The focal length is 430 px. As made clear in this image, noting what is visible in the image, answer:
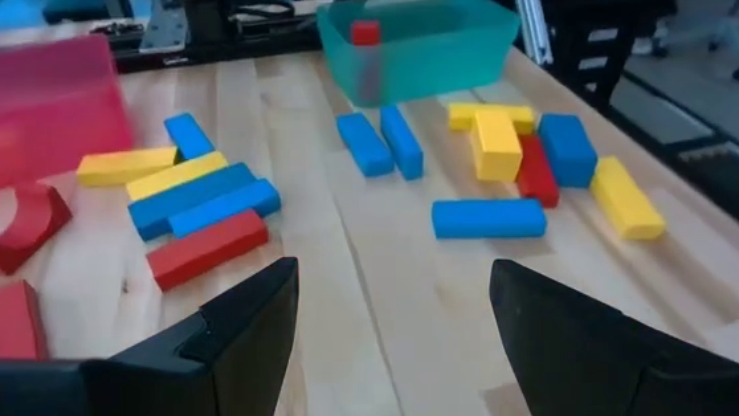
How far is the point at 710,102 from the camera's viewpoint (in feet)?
6.480

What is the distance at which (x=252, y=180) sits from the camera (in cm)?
32.3

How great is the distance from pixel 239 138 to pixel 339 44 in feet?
0.430

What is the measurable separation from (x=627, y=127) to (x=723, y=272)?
0.550 feet

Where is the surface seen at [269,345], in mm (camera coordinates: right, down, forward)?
(-19, 25, 79)

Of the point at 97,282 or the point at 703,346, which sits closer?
the point at 703,346

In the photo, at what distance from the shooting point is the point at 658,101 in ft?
6.511

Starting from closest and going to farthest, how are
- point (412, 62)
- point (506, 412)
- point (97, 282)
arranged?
point (506, 412)
point (97, 282)
point (412, 62)

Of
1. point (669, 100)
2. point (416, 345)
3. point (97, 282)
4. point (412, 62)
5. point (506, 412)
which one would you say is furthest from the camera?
point (669, 100)

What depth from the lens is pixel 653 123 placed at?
1.845 m

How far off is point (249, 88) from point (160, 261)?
251mm

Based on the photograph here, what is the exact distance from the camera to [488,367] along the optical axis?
0.233 meters

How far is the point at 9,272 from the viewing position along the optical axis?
273 mm

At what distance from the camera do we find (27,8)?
9.244ft

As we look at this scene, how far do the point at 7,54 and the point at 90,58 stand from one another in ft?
0.223

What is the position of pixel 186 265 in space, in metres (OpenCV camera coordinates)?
(-0.116, 0.036, 0.266)

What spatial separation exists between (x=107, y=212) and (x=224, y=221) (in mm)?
103

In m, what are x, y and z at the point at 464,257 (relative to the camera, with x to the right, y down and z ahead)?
(0.063, 0.033, 0.289)

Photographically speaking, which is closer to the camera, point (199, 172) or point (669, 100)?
point (199, 172)

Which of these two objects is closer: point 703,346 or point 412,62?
point 703,346

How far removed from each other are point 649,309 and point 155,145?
0.399 metres

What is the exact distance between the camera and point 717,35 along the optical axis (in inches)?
95.98

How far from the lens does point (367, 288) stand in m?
0.270
